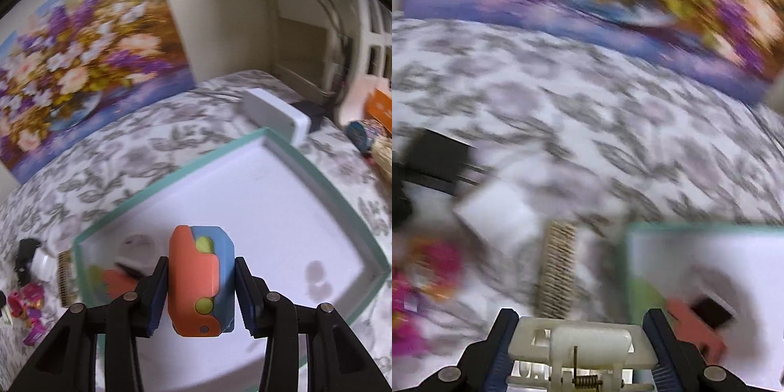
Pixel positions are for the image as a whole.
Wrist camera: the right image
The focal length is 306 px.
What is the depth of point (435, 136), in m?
0.222
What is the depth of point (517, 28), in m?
0.348
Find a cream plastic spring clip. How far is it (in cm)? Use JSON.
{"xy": [581, 373], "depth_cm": 8.5}
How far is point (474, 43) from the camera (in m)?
0.317
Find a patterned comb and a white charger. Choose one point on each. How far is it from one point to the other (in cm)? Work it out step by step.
Patterned comb: at (557, 271), depth ≈ 23.0 cm
White charger: at (499, 211), depth ≈ 21.7 cm
Gap across the image ≈ 6.1 cm
Depth gap = 23.0 - 21.7 = 1.3 cm
Distance = √(gap across the image² + depth gap²) = √(6.1² + 1.3²) = 6.2 cm
